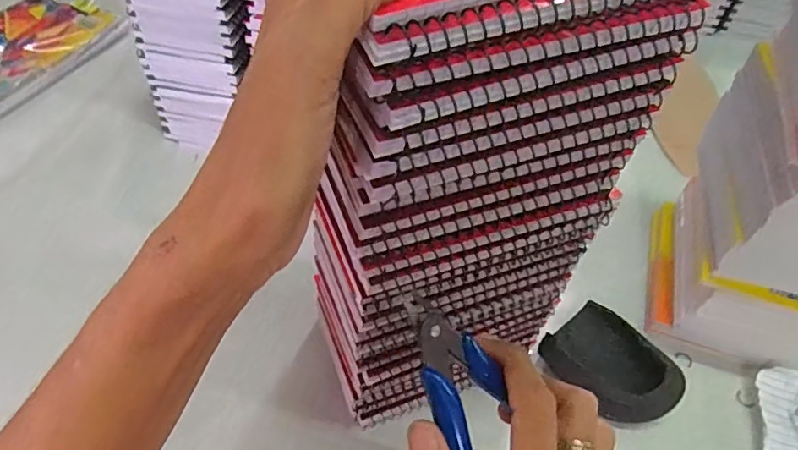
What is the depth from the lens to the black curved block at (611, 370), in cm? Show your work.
Opposite edges: (562, 325), (670, 412)
Physical size parallel to the image plane ≈ 9.7 cm
Size in pixels = √((670 - 562)² + (412 - 325)²) = 139 px
Focal length ≈ 550 px
Depth = focal length × physical size / size in pixels = 550 × 9.7 / 139 = 38.4 cm
